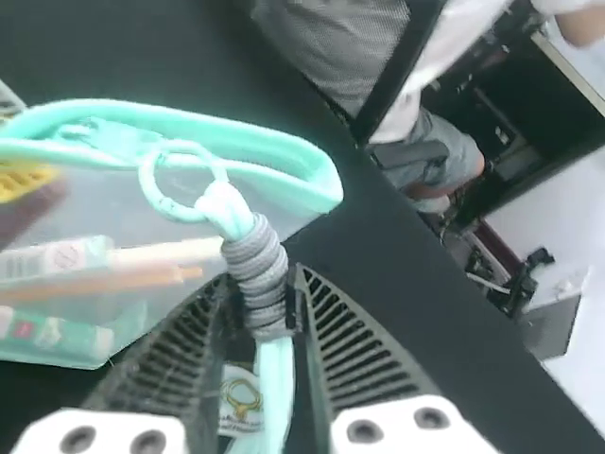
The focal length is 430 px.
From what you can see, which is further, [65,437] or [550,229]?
[550,229]

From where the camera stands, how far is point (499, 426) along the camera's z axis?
40.9cm

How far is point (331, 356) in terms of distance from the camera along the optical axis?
9.4 centimetres

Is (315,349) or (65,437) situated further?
(315,349)

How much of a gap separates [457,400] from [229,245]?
36.6 centimetres

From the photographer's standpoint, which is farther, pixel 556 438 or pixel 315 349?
pixel 556 438

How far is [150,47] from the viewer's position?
44.3 cm

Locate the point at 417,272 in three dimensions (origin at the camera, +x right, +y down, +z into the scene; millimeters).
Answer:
(128, 55, 459)

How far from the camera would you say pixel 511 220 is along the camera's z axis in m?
1.481

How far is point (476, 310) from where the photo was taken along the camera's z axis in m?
0.473

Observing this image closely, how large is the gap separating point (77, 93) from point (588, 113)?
111.6 cm

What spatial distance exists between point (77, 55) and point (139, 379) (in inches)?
15.74

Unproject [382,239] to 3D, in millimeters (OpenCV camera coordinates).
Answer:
(91, 20, 460)

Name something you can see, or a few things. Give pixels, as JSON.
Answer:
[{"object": "grey pull cord", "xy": [253, 260]}]

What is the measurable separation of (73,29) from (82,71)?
0.053 meters

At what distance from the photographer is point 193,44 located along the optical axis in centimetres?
47.5

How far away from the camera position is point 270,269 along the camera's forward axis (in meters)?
0.121

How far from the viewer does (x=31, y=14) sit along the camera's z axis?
0.396 metres
